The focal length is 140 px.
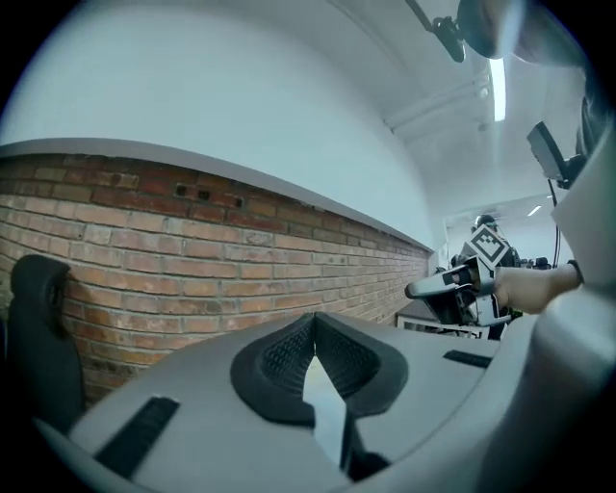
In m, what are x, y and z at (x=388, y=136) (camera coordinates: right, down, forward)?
(0.865, -1.179, 1.244)

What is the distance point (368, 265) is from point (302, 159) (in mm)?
737

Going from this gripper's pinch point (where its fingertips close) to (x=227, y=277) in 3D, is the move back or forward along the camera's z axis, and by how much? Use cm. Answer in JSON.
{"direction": "forward", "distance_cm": 31.5}

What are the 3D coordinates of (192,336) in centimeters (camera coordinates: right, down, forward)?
(-35.4, 28.2, 32.9)

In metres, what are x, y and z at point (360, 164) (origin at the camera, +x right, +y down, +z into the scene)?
(0.291, -0.453, 0.730)

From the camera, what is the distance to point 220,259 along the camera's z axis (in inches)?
16.46

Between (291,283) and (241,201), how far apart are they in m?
0.359

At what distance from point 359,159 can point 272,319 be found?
903mm

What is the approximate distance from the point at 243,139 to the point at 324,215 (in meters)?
0.481

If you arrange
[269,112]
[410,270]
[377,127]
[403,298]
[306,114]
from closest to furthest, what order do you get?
1. [269,112]
2. [306,114]
3. [377,127]
4. [403,298]
5. [410,270]

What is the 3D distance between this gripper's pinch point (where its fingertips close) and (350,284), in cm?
72.7

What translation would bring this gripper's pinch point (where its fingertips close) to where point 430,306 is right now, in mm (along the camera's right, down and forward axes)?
(218, 62, 100)

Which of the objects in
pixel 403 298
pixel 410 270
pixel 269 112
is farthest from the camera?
pixel 410 270

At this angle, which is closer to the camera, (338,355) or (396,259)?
(338,355)

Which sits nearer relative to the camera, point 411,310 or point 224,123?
point 224,123

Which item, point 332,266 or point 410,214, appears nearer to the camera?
point 332,266

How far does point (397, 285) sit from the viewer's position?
118.4 cm

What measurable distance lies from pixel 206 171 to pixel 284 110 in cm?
38.1

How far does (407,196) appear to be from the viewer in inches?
49.13

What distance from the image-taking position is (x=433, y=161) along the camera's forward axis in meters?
2.022

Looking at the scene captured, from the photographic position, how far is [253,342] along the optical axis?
0.067m

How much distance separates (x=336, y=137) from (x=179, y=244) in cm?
79.8

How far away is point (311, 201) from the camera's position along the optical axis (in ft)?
1.878

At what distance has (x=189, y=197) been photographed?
0.368 meters

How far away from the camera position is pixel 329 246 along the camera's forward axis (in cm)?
70.9

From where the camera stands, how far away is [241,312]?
433mm

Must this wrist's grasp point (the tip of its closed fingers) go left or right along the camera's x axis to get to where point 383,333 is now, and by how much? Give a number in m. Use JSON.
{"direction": "right", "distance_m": 0.035}
